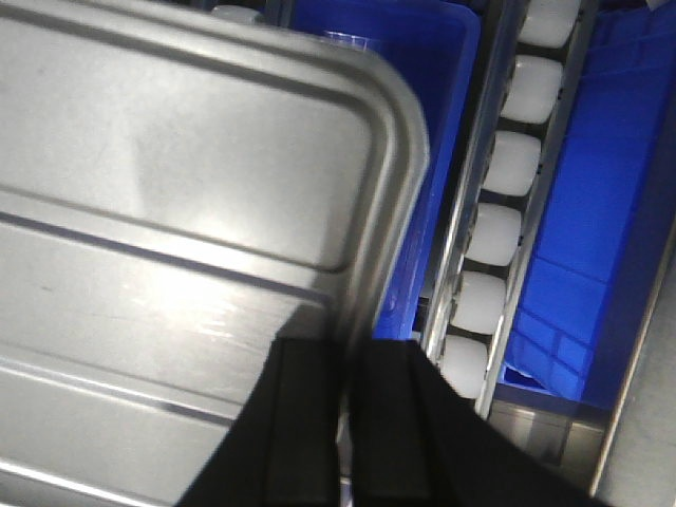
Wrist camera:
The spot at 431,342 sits 26.5 cm from the camera.
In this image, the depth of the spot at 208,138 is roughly 11.5 cm.
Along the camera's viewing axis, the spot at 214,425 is 13.3 cm out.
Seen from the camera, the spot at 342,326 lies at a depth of 11.6 cm.
